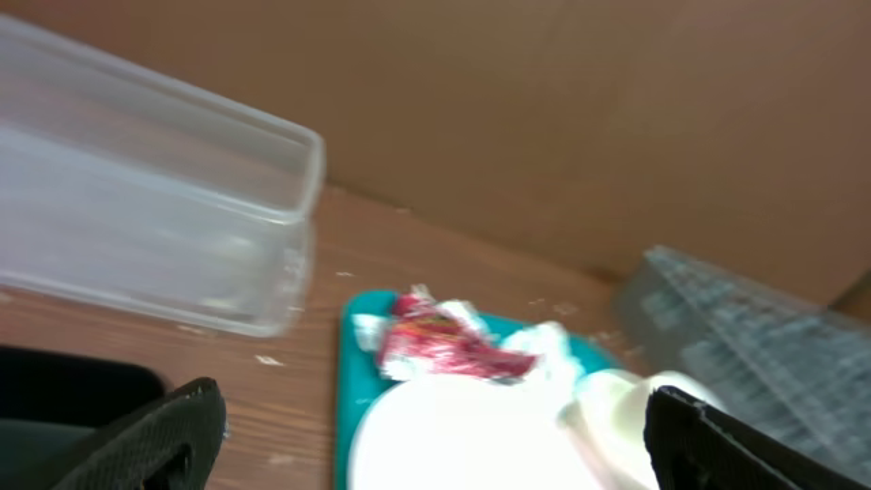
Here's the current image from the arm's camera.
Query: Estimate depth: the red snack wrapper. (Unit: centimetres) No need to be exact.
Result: 36 centimeters.
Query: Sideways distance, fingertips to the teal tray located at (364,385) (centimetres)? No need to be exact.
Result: 5 centimeters to the left.
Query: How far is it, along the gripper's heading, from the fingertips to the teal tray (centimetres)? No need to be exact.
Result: 18 centimeters.
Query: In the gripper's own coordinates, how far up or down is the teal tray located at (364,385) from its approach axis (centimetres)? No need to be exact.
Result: 17 centimeters down.
